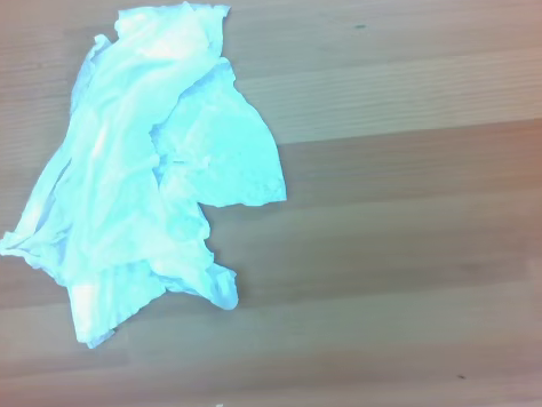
Along the camera's viewing axis, the surface at column 210, row 352 is 49.9 centimeters out.
The camera is separated from the surface at column 197, row 86 by 49.8 centimeters.
The photo places the crumpled white tissue at pixel column 151, row 185 at a depth of 48.6 centimeters.
The surface at column 9, row 332 sits 49.6 centimeters from the camera.
The estimated distance from the surface at column 197, row 86 to the crumpled white tissue at pixel column 151, row 185 is 8.0 centimeters.
In this image, the depth of the surface at column 234, row 79 is roughly 50.1 centimeters.
The camera depth at the surface at column 184, row 57 is 49.1 centimeters.
The actual distance between the surface at column 184, row 57 and the surface at column 210, row 352 is close to 21.4 centimeters.
